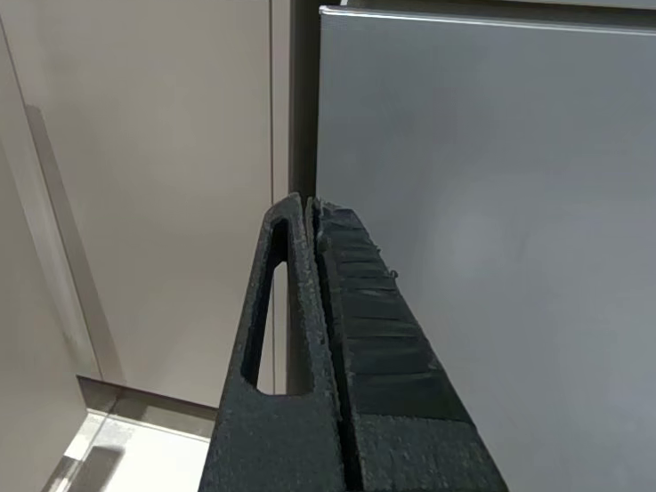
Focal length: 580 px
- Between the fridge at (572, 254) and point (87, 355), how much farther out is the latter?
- 0.413 m
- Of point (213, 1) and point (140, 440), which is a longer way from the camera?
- point (140, 440)
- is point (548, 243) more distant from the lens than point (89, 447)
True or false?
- false
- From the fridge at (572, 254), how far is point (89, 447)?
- 0.864 m
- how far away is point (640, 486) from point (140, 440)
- 0.764 m
